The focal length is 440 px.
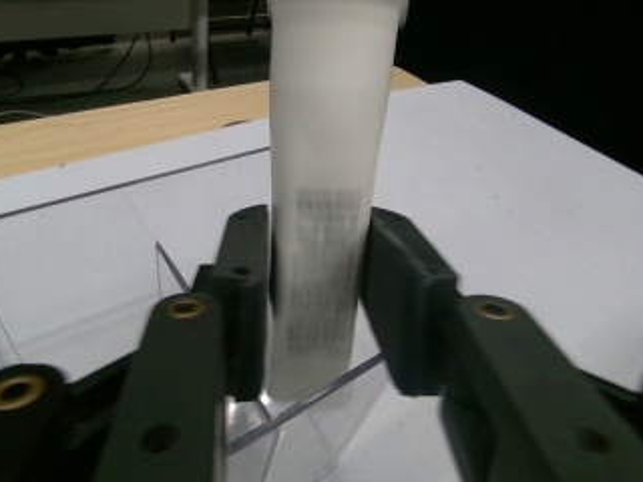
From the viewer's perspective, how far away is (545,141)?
1.288ft

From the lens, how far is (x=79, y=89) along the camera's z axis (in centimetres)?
156.1

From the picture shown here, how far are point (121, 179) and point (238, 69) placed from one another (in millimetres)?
1818

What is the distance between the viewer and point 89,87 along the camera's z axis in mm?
1580

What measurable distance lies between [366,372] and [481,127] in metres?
0.353

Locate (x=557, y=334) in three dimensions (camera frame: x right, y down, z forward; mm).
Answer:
(119, 47, 230)

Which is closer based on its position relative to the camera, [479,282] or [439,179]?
[479,282]

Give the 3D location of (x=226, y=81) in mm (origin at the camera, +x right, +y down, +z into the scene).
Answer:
(-402, -668, 1794)

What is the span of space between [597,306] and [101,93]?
1739 mm

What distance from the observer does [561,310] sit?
244 mm

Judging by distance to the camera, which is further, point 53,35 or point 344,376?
point 53,35

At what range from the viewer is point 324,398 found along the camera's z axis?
0.285ft

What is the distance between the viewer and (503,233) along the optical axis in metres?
0.283

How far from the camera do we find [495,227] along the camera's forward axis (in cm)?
28.6

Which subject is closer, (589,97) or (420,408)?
(420,408)

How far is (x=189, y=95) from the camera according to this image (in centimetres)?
38.8

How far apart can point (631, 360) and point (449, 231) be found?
0.110 m

